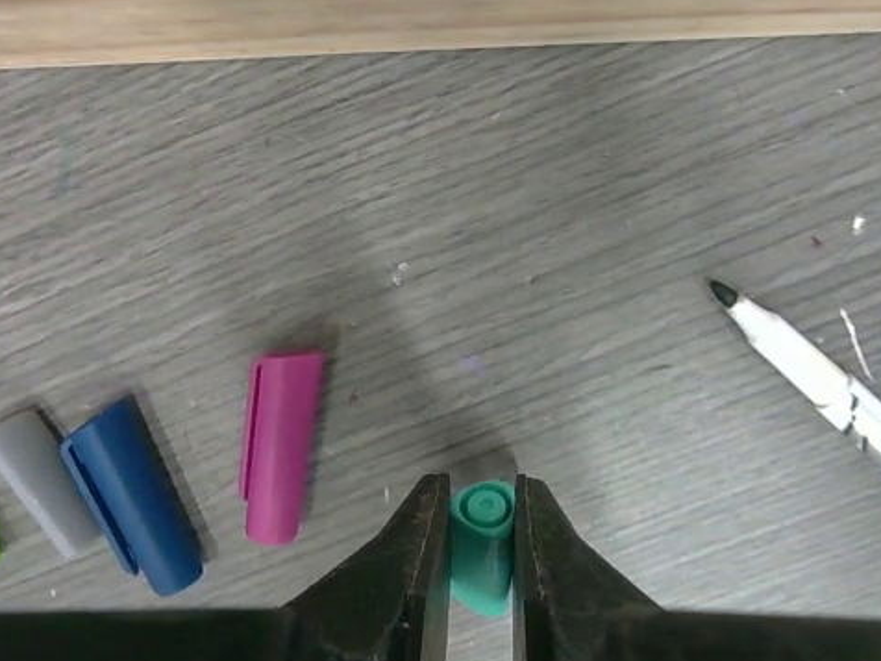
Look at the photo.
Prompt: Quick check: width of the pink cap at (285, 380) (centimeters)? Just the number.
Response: 1.4

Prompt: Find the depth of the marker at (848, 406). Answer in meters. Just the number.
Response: 0.147

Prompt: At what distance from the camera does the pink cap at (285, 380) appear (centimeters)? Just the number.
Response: 14.1

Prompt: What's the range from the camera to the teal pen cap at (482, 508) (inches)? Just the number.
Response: 5.3

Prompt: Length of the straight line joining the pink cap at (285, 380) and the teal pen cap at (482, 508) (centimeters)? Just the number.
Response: 4.6

